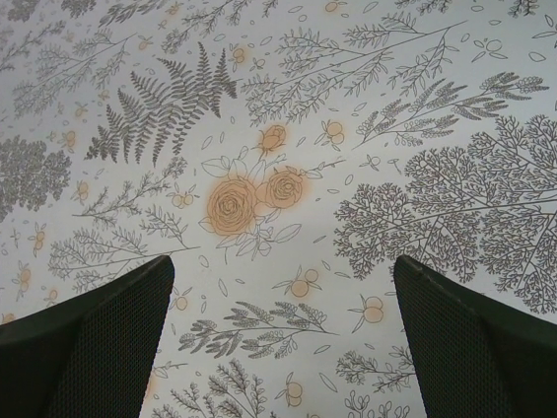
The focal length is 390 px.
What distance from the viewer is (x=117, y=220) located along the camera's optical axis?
1.037 ft

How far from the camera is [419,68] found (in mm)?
244

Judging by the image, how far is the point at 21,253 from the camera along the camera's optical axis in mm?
354

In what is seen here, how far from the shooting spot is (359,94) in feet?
0.841

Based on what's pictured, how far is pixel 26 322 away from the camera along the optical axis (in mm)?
84

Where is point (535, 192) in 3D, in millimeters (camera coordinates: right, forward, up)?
(137, 202, 9)

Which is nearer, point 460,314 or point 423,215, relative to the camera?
point 460,314

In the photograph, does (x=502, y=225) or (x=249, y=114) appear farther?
(x=249, y=114)

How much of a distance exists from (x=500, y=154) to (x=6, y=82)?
1.603ft

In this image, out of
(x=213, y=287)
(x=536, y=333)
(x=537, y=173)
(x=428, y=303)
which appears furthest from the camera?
(x=213, y=287)

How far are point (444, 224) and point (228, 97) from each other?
0.183m

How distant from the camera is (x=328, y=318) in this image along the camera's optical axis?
0.230 metres

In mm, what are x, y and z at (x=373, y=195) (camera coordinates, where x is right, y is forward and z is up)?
(58, 237, 8)

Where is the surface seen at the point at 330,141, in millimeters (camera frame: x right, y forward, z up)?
(35, 257, 45)

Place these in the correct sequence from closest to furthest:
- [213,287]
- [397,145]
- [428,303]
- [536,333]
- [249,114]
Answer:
1. [536,333]
2. [428,303]
3. [397,145]
4. [213,287]
5. [249,114]

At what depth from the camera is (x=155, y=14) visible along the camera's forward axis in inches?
14.09

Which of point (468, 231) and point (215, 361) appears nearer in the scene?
point (468, 231)

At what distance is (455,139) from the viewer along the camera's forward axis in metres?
0.225

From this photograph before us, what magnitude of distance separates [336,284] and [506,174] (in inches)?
4.47

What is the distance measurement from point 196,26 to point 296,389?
0.968ft

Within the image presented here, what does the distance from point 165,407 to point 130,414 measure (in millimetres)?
172

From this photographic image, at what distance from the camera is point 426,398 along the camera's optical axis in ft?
0.375

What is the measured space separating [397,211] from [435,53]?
0.104m
